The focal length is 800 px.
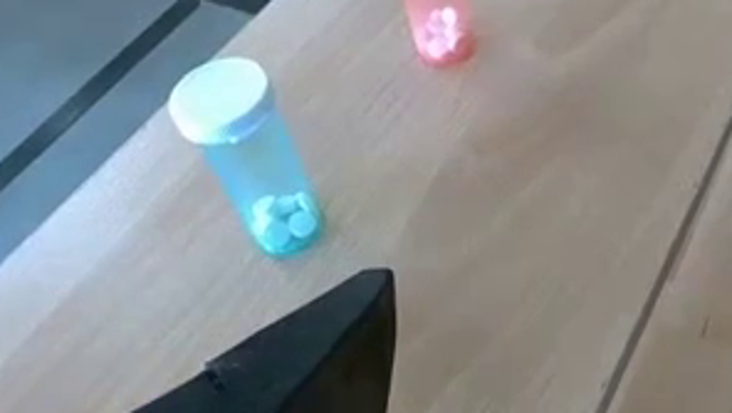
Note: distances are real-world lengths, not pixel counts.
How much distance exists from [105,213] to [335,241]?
8.3 cm

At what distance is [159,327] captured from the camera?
25.4 centimetres

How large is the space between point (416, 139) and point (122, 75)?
6.192 ft

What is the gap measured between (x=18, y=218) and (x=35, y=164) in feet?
0.514

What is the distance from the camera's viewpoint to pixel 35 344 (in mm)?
262

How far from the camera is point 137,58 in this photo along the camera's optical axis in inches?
81.96

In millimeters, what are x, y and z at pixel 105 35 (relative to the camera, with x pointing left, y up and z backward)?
(645, 436, -2171)

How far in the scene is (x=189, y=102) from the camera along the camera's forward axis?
0.222 metres

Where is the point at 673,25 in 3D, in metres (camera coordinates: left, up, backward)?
(-0.114, 0.067, -0.282)

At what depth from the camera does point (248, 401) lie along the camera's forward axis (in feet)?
0.235

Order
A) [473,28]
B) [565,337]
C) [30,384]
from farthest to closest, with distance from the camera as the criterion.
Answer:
[473,28] → [30,384] → [565,337]

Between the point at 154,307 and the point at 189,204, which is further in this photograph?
the point at 189,204

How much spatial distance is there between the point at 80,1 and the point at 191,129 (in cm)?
225.5

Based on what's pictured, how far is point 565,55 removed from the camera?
0.937 ft

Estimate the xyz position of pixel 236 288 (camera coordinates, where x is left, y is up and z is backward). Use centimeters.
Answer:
(3.8, -2.4, -25.6)

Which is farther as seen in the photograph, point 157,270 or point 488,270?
point 157,270

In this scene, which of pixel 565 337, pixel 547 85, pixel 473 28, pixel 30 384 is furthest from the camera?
pixel 473 28

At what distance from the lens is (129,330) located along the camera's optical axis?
0.841ft

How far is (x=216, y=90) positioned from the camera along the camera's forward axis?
0.222m

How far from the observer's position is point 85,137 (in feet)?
6.294

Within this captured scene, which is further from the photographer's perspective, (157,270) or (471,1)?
(471,1)

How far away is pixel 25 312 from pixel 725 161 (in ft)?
1.115
